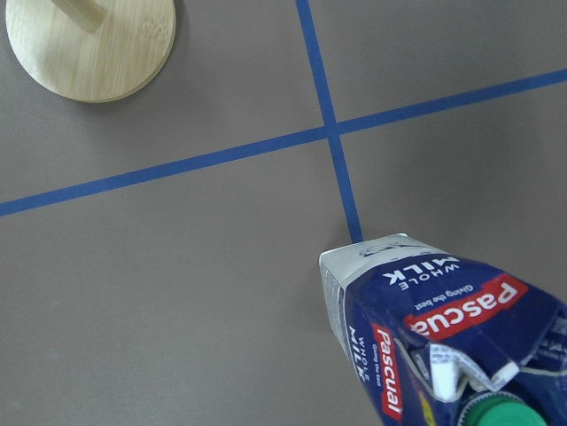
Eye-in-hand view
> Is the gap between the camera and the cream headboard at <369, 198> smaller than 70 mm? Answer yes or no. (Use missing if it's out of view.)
missing
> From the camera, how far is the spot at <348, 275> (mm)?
247 mm
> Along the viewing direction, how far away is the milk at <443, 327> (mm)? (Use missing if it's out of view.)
174 mm
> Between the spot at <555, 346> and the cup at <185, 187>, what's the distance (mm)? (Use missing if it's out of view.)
missing
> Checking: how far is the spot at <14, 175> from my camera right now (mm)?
328 mm
